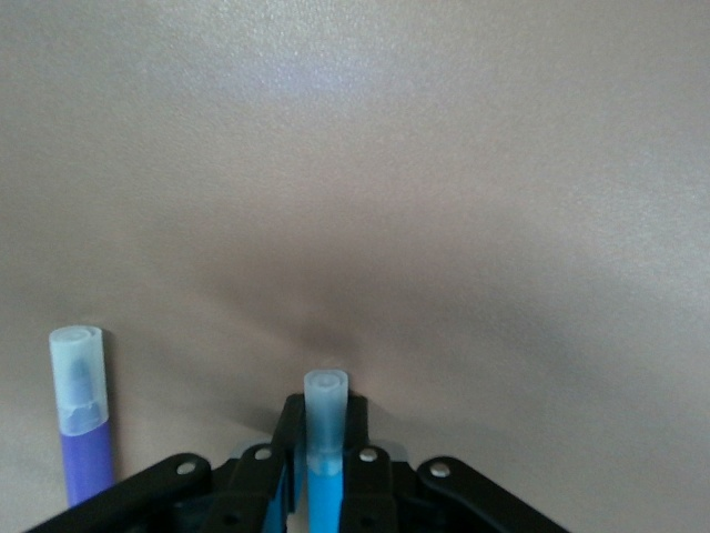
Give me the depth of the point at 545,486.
About 16.4 centimeters
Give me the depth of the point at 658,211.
About 13.7 centimeters
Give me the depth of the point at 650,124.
About 13.0 centimeters
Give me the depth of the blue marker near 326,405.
About 14.2 centimeters
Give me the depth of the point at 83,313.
About 15.0 centimeters
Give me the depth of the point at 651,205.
About 13.6 centimeters
